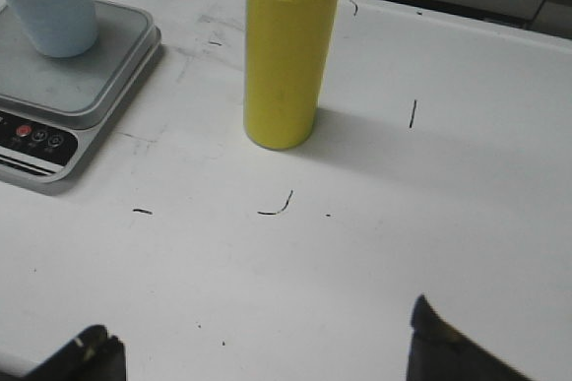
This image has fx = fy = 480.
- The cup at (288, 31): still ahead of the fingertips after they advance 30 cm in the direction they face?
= no
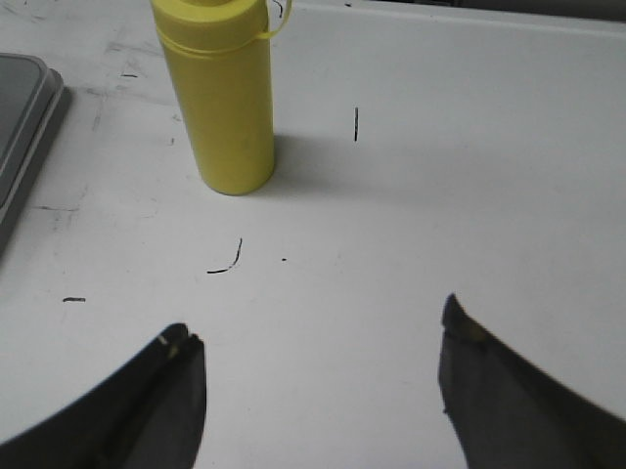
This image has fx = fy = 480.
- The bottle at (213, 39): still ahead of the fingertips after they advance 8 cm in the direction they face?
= yes
